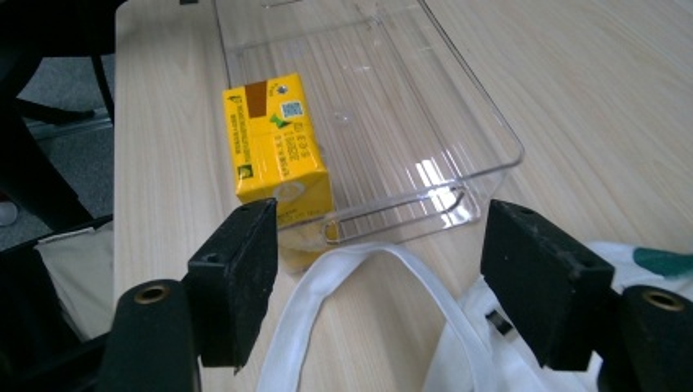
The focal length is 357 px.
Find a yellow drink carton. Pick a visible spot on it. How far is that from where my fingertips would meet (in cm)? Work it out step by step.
Where the fingertips would meet: pixel (374, 216), depth ≈ 11.2 cm
Yellow drink carton: pixel (278, 160), depth ≈ 15.7 cm
Ahead = object depth − fingertip depth = 15.7 − 11.2 = 4.5 cm
Right of the fingertips ≈ -3.9 cm
Down from the fingertips ≈ -2.2 cm
Distance = √(ahead² + right² + down²) = √(4.5² + (-3.9)² + (-2.2)²) = 6.3 cm
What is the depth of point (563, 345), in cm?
7.0
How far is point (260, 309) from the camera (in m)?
0.084
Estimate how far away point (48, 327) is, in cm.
31.0
